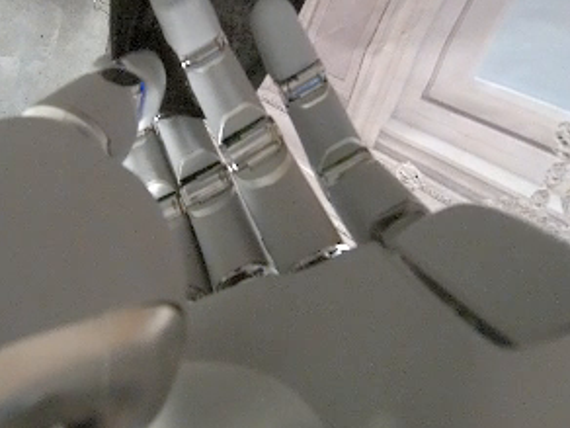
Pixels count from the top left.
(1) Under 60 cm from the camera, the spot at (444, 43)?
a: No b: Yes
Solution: b
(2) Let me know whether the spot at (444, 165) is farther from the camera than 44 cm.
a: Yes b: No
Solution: b
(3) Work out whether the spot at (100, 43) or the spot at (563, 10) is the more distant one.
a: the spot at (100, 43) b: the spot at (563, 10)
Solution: a
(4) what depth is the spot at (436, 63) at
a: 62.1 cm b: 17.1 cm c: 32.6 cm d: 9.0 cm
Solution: c
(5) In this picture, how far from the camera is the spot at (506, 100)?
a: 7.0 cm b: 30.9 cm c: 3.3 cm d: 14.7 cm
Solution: b
